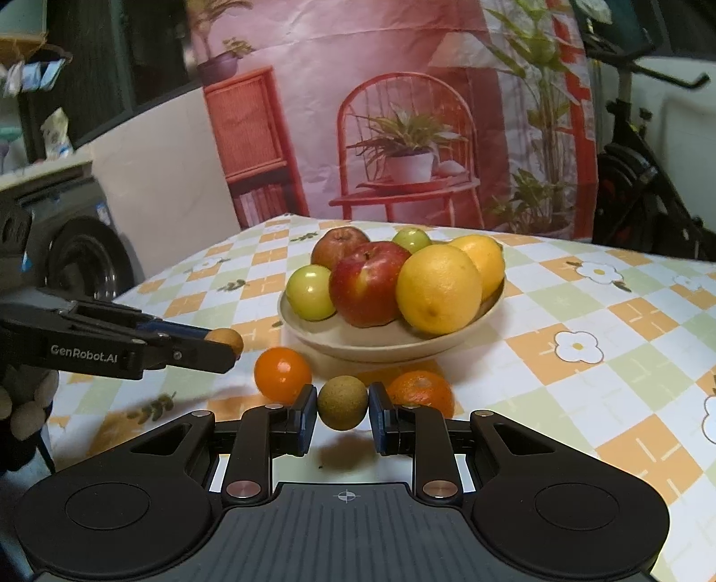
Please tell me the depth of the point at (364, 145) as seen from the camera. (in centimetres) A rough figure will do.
85

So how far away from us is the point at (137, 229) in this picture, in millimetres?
1193

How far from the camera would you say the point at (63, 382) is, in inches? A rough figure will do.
11

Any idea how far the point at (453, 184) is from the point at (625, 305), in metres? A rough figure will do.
0.79

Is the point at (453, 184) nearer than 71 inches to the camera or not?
Yes.

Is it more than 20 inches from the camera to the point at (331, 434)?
No.

